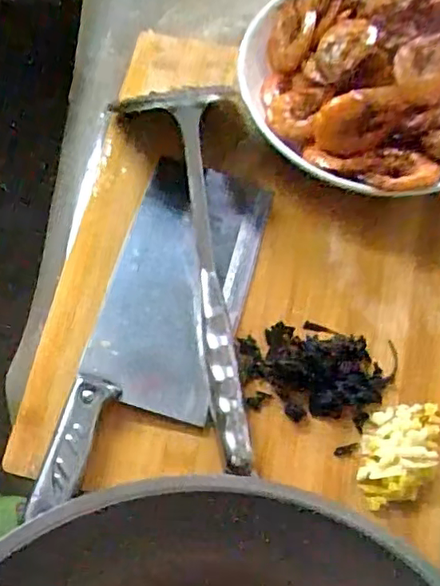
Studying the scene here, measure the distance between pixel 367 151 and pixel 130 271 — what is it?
0.627 ft

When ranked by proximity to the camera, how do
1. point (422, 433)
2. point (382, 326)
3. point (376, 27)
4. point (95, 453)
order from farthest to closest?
1. point (376, 27)
2. point (382, 326)
3. point (422, 433)
4. point (95, 453)

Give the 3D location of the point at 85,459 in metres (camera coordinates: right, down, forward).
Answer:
(-0.081, 0.101, 0.345)

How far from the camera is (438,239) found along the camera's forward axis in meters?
0.461

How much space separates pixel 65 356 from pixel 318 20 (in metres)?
0.328

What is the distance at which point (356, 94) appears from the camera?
17.62 inches

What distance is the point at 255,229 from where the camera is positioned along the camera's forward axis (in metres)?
0.453

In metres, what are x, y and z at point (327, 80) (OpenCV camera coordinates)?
(0.075, -0.149, 0.466)

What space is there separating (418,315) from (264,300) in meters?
0.109

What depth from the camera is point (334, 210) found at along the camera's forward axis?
456 millimetres

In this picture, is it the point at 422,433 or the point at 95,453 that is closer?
the point at 95,453

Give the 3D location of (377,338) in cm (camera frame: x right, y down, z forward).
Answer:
(10.8, 3.3, 42.6)

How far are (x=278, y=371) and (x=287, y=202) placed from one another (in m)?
0.133

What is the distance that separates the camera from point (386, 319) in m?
0.433

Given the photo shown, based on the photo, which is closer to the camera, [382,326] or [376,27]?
[382,326]

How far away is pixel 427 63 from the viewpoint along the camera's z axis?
0.466m

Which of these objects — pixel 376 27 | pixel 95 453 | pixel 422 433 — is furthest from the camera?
pixel 376 27

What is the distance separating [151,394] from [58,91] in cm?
18.5

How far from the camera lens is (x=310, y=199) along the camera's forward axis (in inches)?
18.23

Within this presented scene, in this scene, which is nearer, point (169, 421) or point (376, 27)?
point (169, 421)

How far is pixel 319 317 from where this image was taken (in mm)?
427

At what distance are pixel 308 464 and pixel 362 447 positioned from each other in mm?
37

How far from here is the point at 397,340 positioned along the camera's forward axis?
0.427 metres
